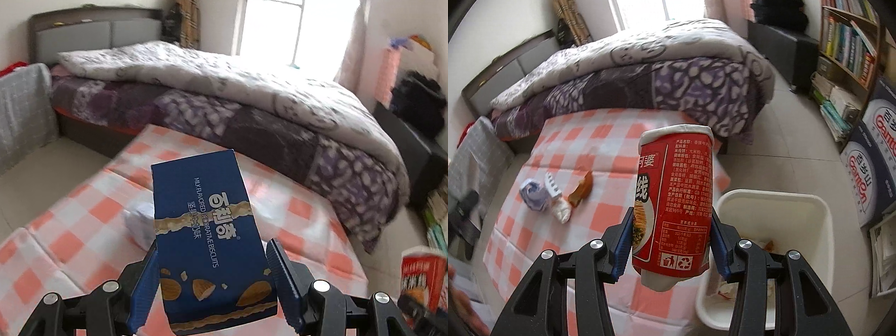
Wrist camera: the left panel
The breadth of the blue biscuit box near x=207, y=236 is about 2.0 inches.
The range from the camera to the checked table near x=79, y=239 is 12.7 inches.
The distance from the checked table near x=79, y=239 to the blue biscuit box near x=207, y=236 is 13.0 inches.
